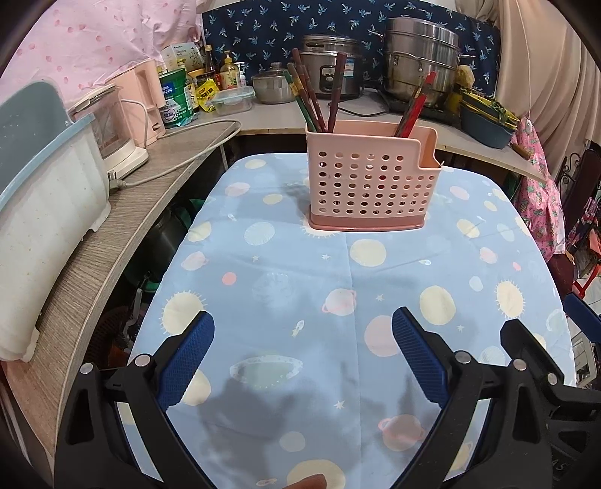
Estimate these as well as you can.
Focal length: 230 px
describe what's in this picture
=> A black two-jaw gripper with blue pads is over a table with a light blue space-print cover and a pink perforated basket holding sticks, with a cluttered counter of pots, bottles and containers behind it.
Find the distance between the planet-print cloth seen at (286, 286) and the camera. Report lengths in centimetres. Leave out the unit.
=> 27.8
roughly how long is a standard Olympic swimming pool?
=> 50 metres
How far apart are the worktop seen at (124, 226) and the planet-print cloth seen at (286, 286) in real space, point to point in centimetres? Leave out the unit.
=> 26.3
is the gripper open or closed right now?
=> Open, jaws wide apart
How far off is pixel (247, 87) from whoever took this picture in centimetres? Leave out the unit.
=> 70.2
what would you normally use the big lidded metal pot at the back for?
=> It's normally used for cooking food such as soups, stews or steamed dishes.
